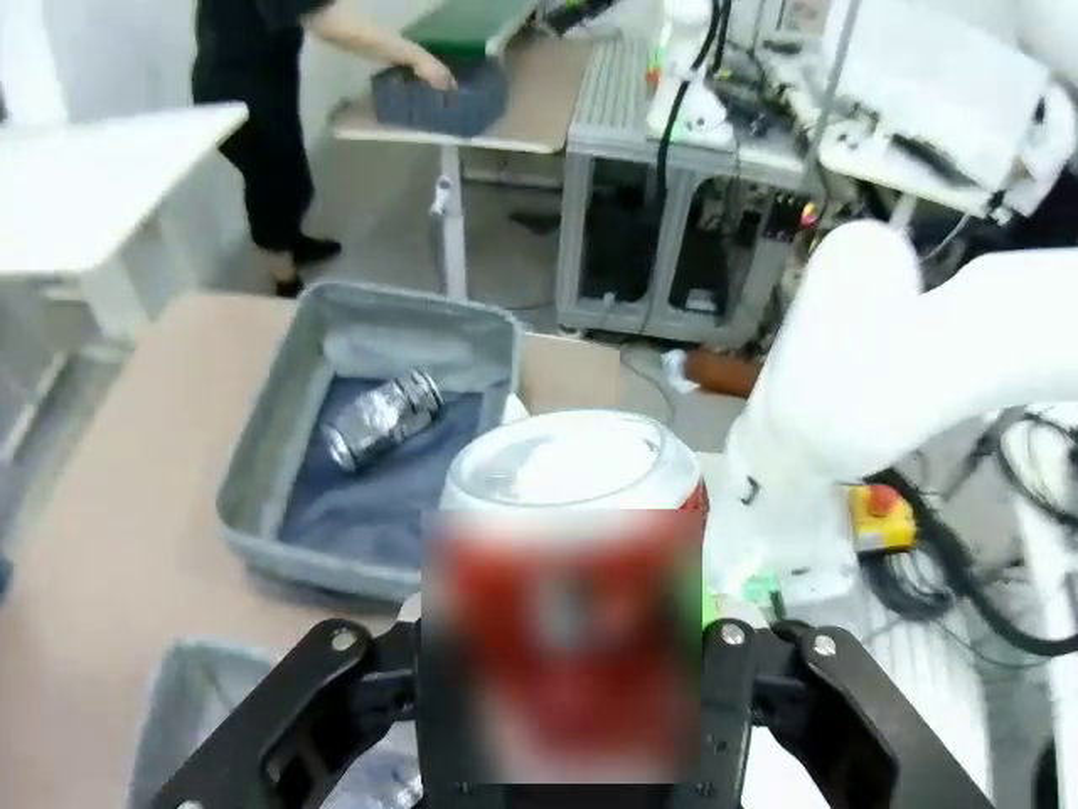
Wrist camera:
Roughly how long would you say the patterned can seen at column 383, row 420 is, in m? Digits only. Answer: 0.120
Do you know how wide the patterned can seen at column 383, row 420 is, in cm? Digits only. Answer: 6.0
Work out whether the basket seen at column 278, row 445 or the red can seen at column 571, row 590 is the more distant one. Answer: basket
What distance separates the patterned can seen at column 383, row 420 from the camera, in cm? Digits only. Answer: 56.0
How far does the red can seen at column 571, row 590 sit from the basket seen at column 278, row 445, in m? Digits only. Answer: 0.519
